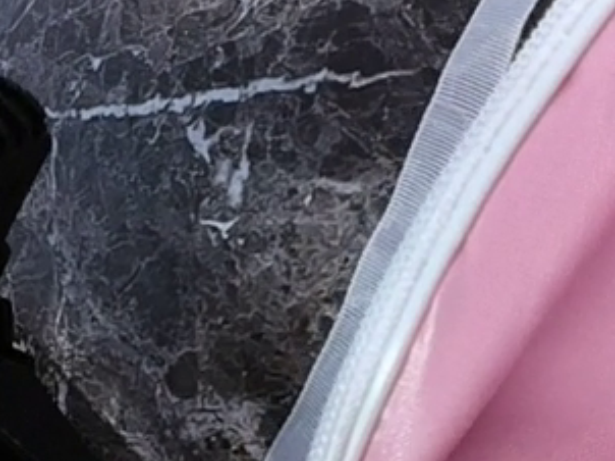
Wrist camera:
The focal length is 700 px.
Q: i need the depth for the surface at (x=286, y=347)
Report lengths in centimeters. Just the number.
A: 19.8
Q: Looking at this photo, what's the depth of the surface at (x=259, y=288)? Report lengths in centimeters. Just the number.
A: 21.0
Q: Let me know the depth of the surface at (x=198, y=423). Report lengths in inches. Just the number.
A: 8.5
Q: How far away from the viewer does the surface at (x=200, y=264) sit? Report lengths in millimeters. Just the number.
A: 230
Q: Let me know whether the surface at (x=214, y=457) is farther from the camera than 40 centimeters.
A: No.
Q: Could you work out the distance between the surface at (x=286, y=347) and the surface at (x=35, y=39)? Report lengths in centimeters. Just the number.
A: 25.9
